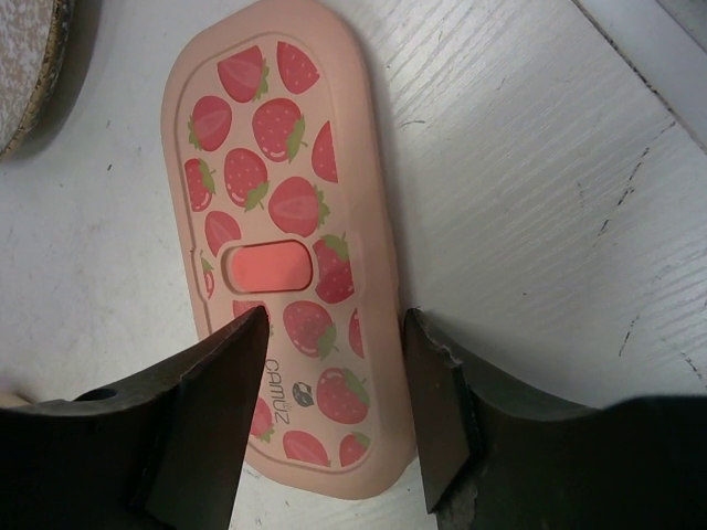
[INFO] the spot at pixel (443,237) camera depth: 140 millimetres
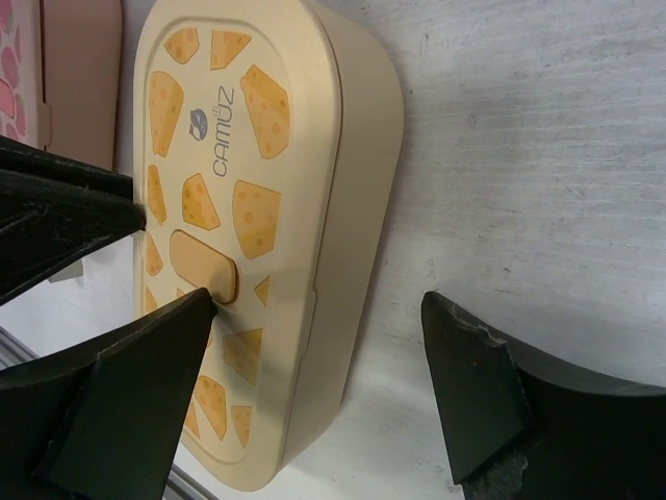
[INFO] the spot at pixel (277,281) camera depth: 127 millimetres
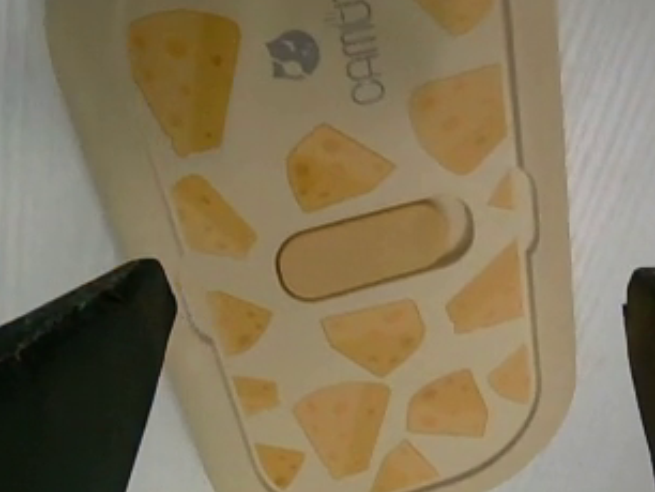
[INFO] the spot at pixel (191,262) camera depth: 191 millimetres
